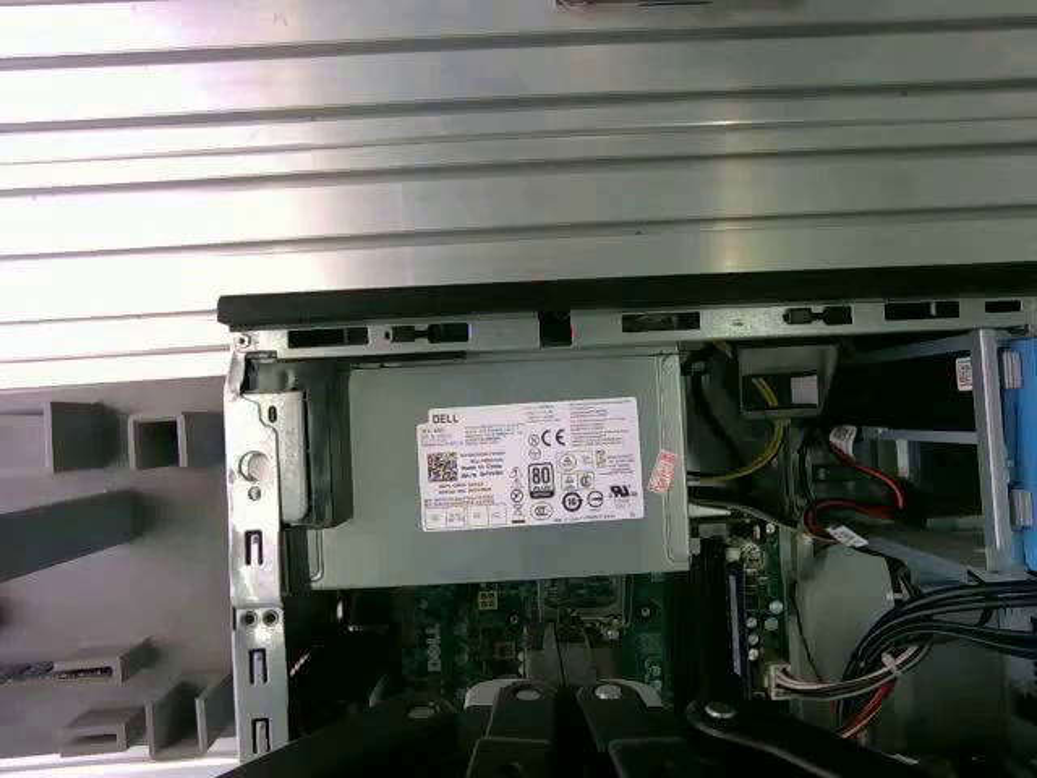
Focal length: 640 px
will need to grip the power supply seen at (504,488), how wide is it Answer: 7.7cm
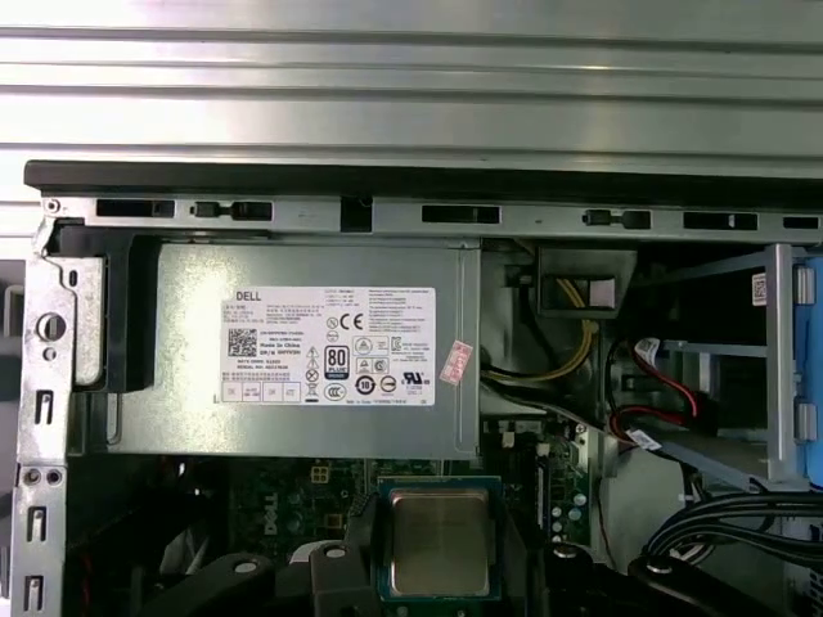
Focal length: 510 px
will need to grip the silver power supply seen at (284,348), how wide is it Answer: 10.6cm
